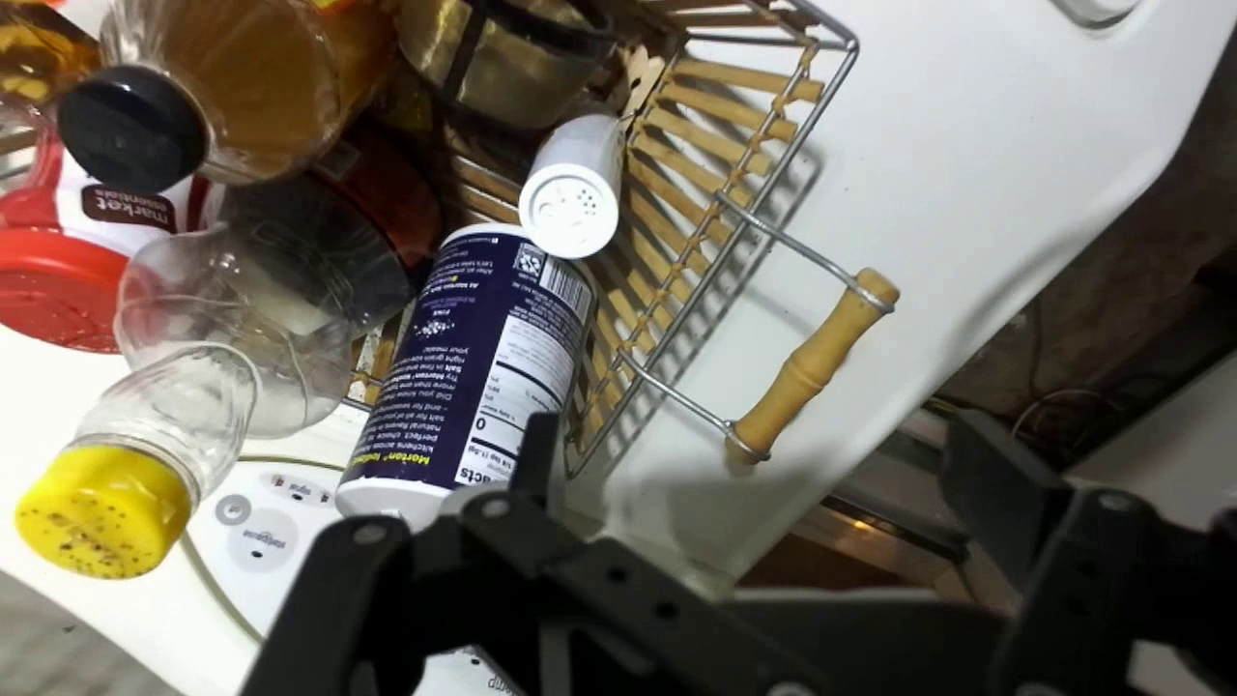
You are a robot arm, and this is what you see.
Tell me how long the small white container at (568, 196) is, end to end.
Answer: I make the small white container at (568, 196) about 2.5 inches.
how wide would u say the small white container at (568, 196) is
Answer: Probably around 1.5 inches.
